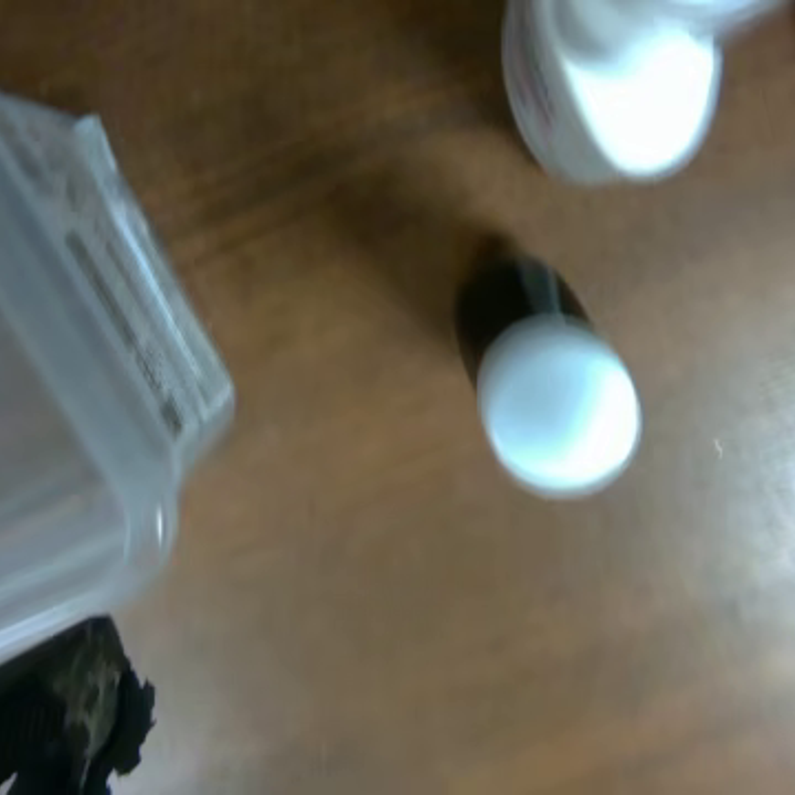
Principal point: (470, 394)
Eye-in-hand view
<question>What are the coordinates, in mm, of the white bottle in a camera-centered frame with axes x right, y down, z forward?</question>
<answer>(25, -57, 123)</answer>
